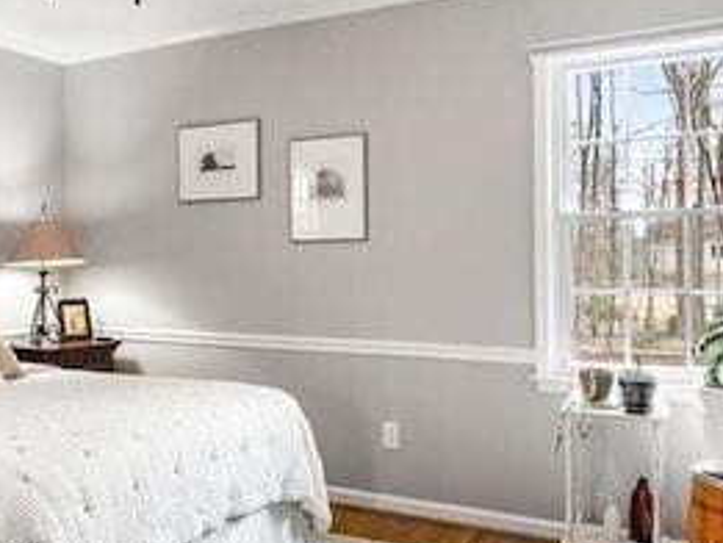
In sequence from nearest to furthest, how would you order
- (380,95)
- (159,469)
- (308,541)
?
1. (159,469)
2. (308,541)
3. (380,95)

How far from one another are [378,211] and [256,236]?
710 millimetres

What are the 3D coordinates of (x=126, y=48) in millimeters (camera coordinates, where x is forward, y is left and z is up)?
(4517, 1397, 1309)

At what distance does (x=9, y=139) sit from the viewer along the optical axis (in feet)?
14.2

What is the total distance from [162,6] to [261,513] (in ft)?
8.26

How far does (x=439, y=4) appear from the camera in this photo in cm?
384

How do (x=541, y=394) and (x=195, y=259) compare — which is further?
(x=195, y=259)

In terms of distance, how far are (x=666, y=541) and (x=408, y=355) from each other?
129 centimetres

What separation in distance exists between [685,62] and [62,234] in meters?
3.16

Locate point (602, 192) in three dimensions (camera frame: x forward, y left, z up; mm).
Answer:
(3676, -1009, 344)

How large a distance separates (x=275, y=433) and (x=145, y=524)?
31.9 inches

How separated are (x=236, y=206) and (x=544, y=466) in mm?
1998

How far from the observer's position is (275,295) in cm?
422

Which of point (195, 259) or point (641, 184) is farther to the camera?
point (195, 259)

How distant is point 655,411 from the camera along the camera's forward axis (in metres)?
3.30

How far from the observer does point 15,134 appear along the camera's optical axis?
4.37m

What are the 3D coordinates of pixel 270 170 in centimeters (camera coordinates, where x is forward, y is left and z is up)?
(420, 51, 54)

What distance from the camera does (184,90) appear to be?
4.40 m

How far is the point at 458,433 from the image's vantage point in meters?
3.83

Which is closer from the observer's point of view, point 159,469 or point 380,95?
point 159,469

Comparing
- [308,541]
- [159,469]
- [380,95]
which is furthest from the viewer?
[380,95]

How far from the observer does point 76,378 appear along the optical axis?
3.30 metres

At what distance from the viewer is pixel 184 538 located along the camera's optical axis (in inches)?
92.5
